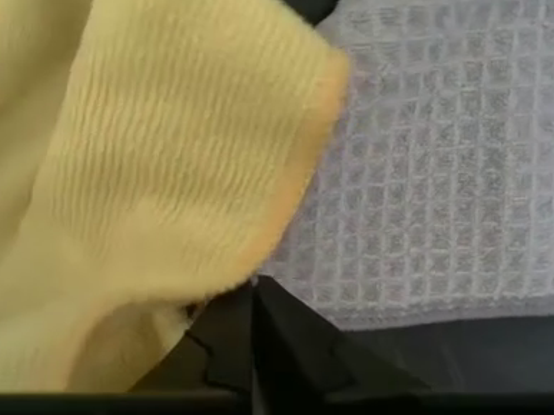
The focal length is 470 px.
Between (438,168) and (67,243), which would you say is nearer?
(67,243)

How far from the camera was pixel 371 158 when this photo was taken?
125 mm

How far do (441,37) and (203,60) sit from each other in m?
0.062

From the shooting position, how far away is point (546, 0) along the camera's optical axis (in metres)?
0.124

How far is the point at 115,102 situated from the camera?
0.093 meters

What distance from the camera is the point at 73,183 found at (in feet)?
0.315

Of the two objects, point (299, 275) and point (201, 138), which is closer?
point (201, 138)

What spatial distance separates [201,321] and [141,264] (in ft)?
0.090

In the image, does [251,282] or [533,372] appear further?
[533,372]

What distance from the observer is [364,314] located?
13.7cm

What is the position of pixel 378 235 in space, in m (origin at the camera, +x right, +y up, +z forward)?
(0.027, -0.008, 0.131)

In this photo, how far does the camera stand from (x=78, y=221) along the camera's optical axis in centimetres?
9.9

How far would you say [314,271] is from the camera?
5.09 inches

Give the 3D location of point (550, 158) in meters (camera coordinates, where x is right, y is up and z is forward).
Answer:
(0.072, 0.013, 0.136)

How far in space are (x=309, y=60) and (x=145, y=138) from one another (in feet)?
0.122

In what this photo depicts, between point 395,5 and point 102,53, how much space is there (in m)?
0.070

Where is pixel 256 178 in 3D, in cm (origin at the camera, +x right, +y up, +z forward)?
(-0.5, 0.6, 10.1)

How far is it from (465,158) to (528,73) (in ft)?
0.083

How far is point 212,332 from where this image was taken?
0.242 feet

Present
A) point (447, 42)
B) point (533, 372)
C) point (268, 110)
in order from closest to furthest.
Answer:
1. point (268, 110)
2. point (447, 42)
3. point (533, 372)

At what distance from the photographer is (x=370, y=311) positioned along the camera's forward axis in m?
0.137

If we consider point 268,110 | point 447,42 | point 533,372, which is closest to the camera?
point 268,110
